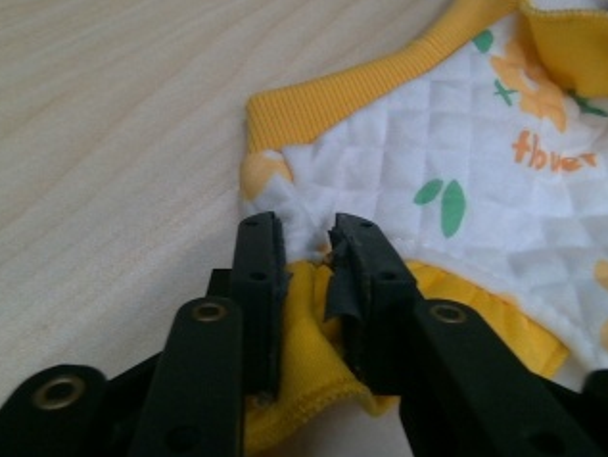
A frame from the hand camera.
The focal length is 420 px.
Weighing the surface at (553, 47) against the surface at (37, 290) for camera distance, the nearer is the surface at (37, 290).
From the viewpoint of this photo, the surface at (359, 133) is 12.1cm away.
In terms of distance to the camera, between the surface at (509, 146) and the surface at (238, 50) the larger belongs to the surface at (238, 50).
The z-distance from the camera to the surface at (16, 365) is 9.5cm.
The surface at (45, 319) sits 9.9cm from the camera.
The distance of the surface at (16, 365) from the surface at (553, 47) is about 16.7cm.
